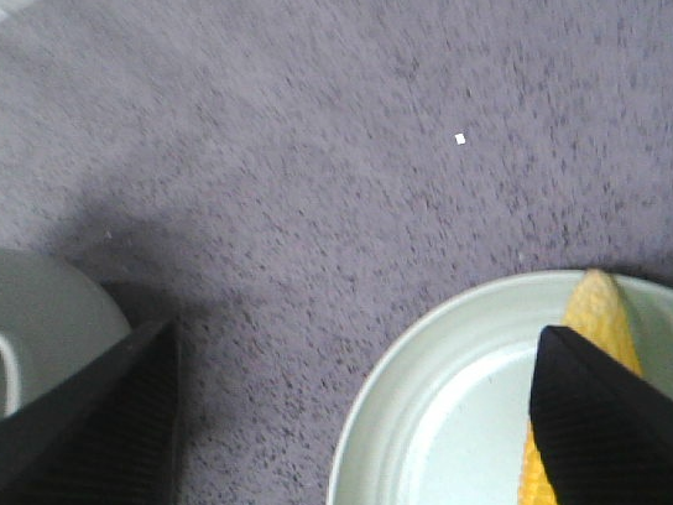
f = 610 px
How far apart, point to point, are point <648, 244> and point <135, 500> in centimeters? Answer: 22.3
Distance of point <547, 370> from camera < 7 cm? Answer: no
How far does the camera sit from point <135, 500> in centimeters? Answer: 10.2
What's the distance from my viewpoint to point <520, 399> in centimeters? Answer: 25.6
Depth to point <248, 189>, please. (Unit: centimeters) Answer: 38.0
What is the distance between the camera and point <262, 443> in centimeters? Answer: 32.7
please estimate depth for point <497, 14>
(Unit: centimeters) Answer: 32.0
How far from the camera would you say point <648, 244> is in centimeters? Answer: 25.1
